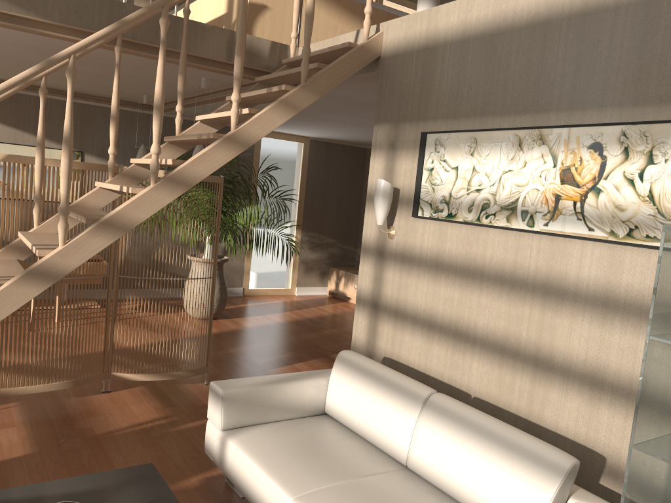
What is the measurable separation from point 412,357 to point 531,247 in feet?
3.37

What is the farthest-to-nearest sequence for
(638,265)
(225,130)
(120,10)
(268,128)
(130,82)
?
(225,130)
(130,82)
(120,10)
(268,128)
(638,265)

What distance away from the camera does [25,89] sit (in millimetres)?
6504

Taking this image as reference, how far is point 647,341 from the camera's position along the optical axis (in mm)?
1636

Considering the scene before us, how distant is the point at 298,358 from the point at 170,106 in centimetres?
343

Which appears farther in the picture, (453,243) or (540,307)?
(453,243)

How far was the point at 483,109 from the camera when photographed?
2976 mm

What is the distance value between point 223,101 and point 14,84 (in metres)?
3.30

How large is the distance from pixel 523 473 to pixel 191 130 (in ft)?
9.88

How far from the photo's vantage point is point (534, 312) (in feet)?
8.82

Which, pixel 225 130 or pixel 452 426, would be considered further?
pixel 225 130

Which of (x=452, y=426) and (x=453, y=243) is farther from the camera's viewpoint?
(x=453, y=243)

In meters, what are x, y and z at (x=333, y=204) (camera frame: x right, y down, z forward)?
(-0.04, -0.74, 9.09)

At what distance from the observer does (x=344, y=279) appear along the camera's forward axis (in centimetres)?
874

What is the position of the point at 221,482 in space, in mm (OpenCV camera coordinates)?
(-614, 1240, 3121)

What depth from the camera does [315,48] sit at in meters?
4.34

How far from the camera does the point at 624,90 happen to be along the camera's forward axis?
7.74 ft

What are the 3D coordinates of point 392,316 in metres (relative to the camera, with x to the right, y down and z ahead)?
(0.35, 0.39, 3.52)

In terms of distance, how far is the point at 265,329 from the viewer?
21.6ft

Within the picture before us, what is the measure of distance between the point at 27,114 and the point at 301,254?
407cm

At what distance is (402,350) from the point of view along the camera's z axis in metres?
3.44

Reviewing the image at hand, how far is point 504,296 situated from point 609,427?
2.43 feet

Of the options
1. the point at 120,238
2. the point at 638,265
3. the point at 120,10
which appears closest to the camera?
the point at 638,265
